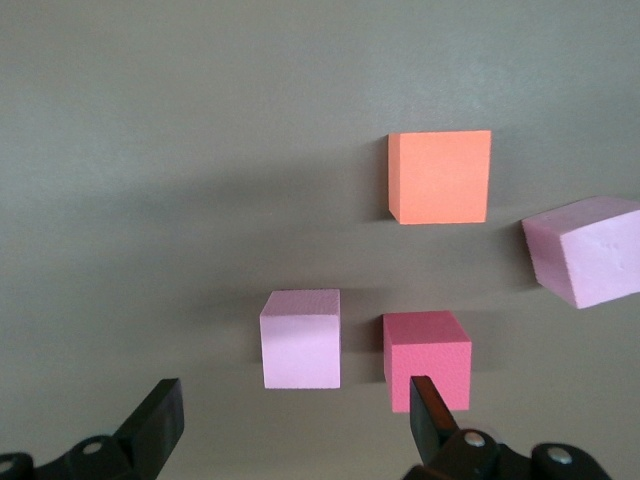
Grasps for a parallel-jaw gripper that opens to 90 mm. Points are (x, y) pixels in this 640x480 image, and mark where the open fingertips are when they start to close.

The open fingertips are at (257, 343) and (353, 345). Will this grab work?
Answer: Yes

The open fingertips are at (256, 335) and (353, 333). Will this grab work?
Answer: Yes

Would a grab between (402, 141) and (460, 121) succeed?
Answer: No

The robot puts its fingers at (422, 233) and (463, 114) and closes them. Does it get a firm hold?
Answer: Yes

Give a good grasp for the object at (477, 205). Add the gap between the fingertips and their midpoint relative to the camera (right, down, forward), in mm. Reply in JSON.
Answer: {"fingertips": [[429, 234], [434, 112]], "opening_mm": 89, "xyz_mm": [80, -48, 284]}

